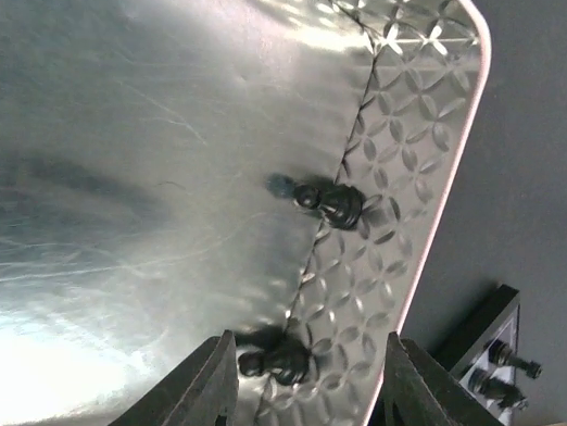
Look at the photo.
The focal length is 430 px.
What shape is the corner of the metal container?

The corner of the metal container is rounded.

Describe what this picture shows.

A gripper's dark fingers are over a shiny metal container holding small black pieces that look like chess pawns, with more black pieces in a dark tray off to the side.

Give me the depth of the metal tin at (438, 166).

0.127 m

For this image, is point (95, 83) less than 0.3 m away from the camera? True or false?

true

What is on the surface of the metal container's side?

A raised, repeating embossed pattern

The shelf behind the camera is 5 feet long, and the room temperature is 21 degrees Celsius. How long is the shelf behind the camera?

The shelf behind the camera is 5 feet long.

